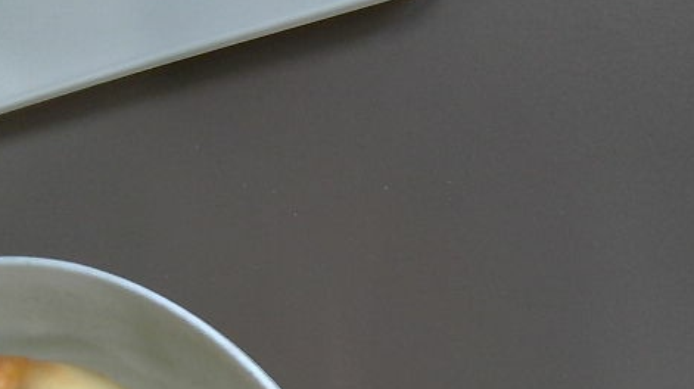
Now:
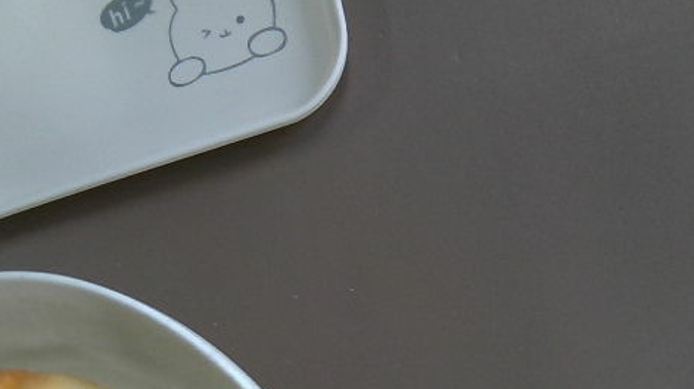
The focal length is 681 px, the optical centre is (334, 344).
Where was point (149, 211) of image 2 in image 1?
[220, 93]
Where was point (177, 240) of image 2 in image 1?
[246, 125]
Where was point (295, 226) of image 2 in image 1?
[371, 114]
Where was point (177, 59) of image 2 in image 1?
out of view
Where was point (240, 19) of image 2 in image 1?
out of view
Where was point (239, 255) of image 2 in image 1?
[310, 143]
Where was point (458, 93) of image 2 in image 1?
out of view
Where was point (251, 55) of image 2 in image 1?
out of view
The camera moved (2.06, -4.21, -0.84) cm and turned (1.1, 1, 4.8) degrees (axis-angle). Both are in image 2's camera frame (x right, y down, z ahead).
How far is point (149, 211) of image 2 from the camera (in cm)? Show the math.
In image 1: (220, 93)
Lens distortion: small
With the camera's turn undone = (220, 93) rotated by (-1.1, -1, -4.8) degrees = (189, 118)
Shift in y = 118 − 211 = -93 px
Pixels from centre = 118 − 344 = -226 px
Depth = (focal length × move down − pixels from centre × move ahead) ÷ shift = (681 × (-4.21) − (-226) × (-0.84)) ÷ (-93) = (-2867.01 − 189.84) ÷ (-93) = -3056.85 ÷ (-93) = 32.9 cm
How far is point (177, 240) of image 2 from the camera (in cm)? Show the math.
In image 1: (246, 125)
Lens distortion: small
With the camera's turn undone = (246, 125) rotated by (-1.1, -1, -4.8) degrees = (217, 147)
Shift in y = 147 − 240 = -93 px
Pixels from centre = 147 − 344 = -197 px
Depth = (focal length × move down − pixels from centre × move ahead) ÷ shift = (681 × (-4.21) − (-197) × (-0.84)) ÷ (-93) = (-2867.01 − 165.48) ÷ (-93) = -3032.49 ÷ (-93) = 32.6 cm
